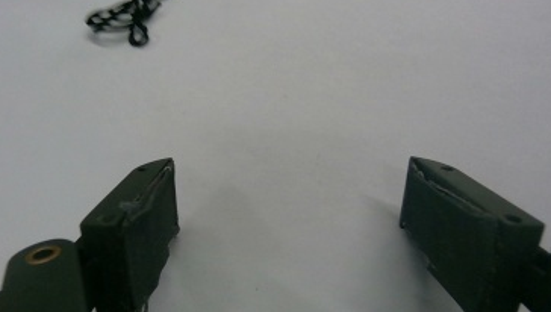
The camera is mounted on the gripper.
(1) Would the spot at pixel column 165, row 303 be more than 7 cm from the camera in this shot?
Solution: Yes.
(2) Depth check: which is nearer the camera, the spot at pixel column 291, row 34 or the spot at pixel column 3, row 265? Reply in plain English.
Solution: the spot at pixel column 3, row 265
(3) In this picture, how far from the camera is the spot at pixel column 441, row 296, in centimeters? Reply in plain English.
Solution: The camera is 9.8 cm from the spot at pixel column 441, row 296.
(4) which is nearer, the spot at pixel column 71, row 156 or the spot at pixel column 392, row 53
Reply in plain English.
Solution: It's the spot at pixel column 71, row 156.
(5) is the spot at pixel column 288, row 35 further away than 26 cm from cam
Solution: No.
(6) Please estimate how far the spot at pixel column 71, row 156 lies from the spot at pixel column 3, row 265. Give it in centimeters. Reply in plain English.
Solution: Around 4.5 cm, point to point.
